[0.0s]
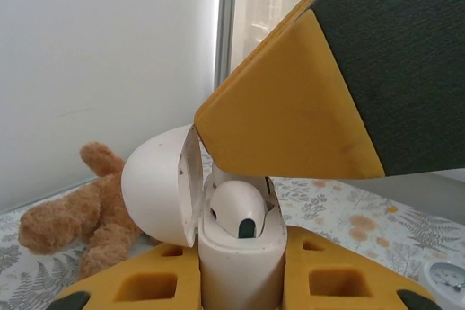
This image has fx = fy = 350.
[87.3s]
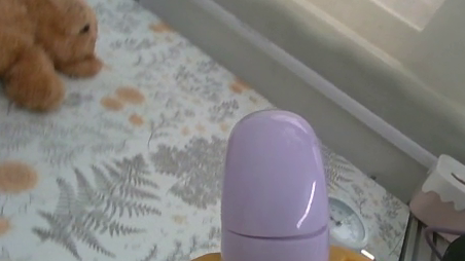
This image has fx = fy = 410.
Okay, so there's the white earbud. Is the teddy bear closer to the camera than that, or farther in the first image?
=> farther
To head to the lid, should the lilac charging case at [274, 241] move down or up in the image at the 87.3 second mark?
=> up
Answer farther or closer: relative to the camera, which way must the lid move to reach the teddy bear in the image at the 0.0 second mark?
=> farther
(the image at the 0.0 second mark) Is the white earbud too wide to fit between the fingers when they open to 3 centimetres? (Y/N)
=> N
